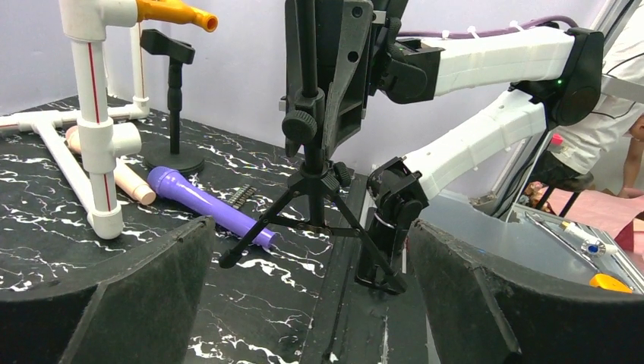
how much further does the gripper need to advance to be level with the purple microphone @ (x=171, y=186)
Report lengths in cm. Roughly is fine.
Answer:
25 centimeters.
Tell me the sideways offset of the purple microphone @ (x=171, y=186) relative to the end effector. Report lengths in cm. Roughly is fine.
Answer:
23 centimeters to the left.
